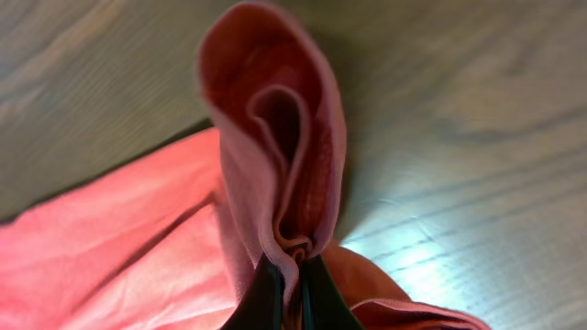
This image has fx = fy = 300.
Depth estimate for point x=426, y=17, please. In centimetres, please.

approx. 18.0 centimetres

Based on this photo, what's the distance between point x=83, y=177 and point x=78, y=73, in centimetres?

approx. 8.7 centimetres

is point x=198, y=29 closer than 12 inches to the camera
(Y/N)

Y

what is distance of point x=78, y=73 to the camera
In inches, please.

approx. 9.1 inches

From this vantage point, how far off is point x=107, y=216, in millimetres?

approx. 257 millimetres

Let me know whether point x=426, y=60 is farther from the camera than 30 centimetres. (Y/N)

N

